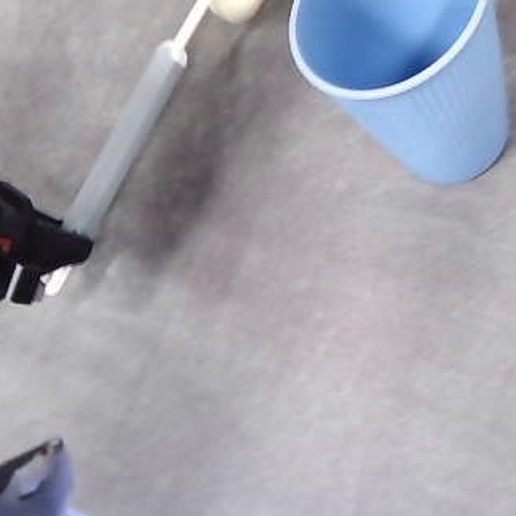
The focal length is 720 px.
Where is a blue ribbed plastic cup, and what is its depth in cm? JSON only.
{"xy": [394, 31], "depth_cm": 34.4}
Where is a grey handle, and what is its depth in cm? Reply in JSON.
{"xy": [129, 137], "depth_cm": 46.9}
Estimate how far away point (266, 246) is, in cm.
40.9
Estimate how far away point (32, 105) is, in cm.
52.3
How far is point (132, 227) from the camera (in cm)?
45.4
